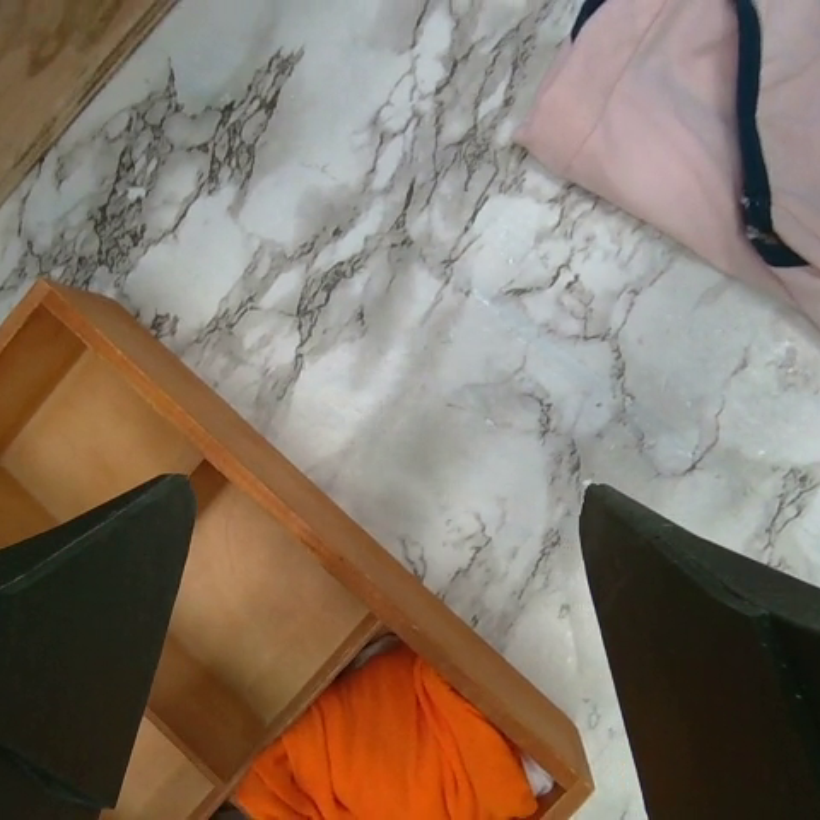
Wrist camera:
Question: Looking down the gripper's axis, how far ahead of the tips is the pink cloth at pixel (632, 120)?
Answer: 16.3 cm

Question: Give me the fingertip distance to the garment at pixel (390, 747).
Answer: 12.1 cm

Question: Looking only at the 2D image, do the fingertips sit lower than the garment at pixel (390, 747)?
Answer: no

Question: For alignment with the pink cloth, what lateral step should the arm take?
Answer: right by 9.0 cm

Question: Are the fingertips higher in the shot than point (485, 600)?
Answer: yes

